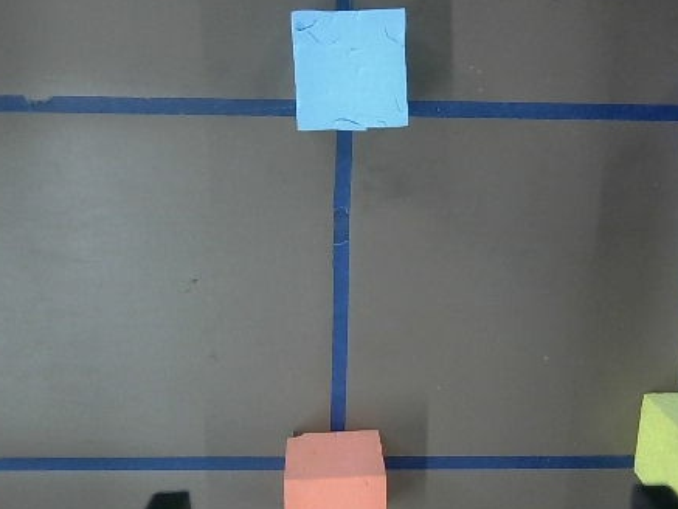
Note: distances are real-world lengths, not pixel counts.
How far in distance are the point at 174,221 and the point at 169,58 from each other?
98mm

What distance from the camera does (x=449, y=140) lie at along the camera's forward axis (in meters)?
0.443

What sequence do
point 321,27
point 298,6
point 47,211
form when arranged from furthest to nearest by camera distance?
1. point 47,211
2. point 298,6
3. point 321,27

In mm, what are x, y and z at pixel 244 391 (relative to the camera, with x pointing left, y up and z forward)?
(63, -91, 481)

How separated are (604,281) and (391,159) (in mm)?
161

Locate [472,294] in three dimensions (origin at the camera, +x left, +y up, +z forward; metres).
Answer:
(-0.087, -0.026, 0.468)

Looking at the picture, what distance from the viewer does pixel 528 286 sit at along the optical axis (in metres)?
0.467

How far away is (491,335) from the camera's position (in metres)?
0.475

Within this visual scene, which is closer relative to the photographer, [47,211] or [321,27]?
[321,27]

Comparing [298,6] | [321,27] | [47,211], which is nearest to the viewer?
[321,27]

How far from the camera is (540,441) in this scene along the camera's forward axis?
1.624ft

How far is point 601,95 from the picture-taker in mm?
438

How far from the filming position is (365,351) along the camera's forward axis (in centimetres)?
47.6

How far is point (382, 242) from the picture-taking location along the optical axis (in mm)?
458

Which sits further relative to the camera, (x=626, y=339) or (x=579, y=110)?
(x=626, y=339)

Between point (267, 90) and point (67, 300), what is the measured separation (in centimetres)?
18.4

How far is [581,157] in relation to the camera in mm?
447

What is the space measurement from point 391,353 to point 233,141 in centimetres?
17.0

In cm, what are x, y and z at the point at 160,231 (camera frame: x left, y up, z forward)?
(11.1, 1.4, 45.3)

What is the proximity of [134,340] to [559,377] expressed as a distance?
0.282 meters

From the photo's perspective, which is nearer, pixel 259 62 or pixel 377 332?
pixel 259 62

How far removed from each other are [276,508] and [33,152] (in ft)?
0.930

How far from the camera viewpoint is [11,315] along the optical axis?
465mm
